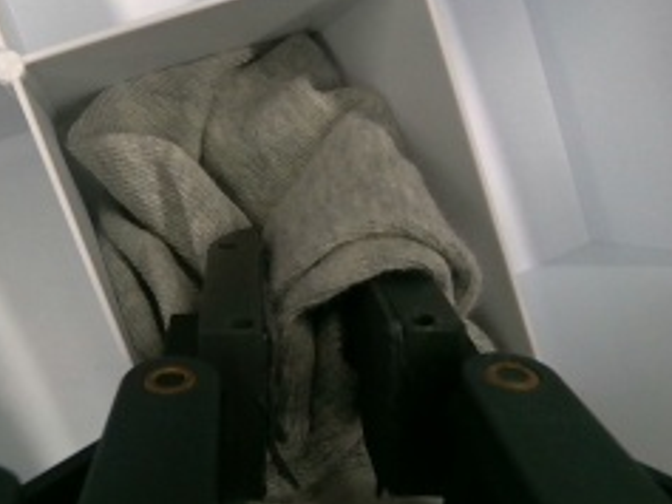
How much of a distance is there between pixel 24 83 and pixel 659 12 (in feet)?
0.401

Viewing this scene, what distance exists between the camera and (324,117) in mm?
97

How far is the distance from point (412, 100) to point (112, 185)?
5.2 cm

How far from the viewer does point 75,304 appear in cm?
12.8

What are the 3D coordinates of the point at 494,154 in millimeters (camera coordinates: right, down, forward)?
(40, -25, 162)

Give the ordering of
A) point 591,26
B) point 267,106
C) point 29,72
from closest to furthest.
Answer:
point 29,72
point 267,106
point 591,26

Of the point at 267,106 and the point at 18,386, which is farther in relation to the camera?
the point at 18,386

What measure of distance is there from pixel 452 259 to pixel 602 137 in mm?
92

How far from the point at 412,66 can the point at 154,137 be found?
44mm

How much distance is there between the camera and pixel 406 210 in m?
0.081

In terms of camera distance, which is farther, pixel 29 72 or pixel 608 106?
pixel 608 106

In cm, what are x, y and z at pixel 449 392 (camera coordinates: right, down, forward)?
(1.2, 1.6, 7.2)

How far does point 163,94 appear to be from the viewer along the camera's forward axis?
97 mm

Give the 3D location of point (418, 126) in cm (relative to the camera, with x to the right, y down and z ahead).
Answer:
(1.4, -2.2, 10.7)

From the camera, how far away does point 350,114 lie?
96 mm

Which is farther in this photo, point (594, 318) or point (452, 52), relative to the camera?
point (452, 52)

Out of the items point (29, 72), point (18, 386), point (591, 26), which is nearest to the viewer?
point (29, 72)

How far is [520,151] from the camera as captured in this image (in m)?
0.165

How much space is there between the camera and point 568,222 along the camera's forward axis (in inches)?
6.76

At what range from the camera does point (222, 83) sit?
103 mm

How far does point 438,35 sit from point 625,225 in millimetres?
91

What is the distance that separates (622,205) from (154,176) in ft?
0.390

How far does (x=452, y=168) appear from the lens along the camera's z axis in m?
0.105
